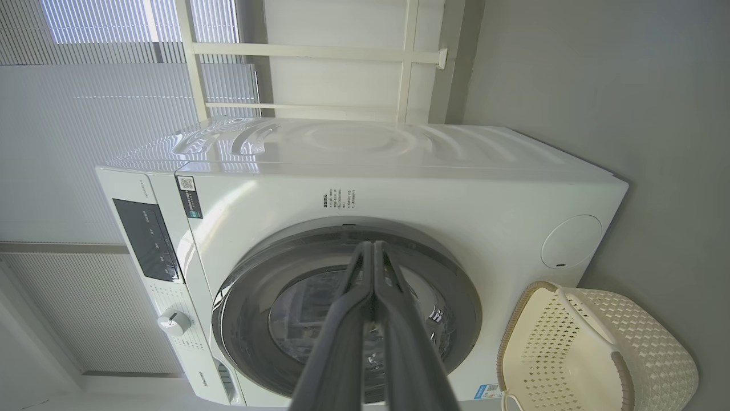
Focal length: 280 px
What's the z-distance of the spot at (452, 44) from the camera (centimetres)? Tell me briefly. Looks like 98.9 centimeters.
Could you estimate how far the spot at (633, 397) is from the camera (centimetres)? Tell me briefly. Around 26.7 centimeters.
Which is further off, the spot at (668, 135) or the spot at (667, 373)? Answer in a sentence. The spot at (668, 135) lies farther out.
What's the z-distance of the spot at (163, 214) from the camera (centimetres)? Tell me briefly. Roughly 39.5 centimeters from the viewpoint.
Given 32 centimeters, is the spot at (434, 266) nearer the camera than that? Yes or no? no
Length of the straight line joining the spot at (452, 44) and the spot at (434, 266) (centimetres)? Answer in a sentence. It comes to 90.2 centimeters.
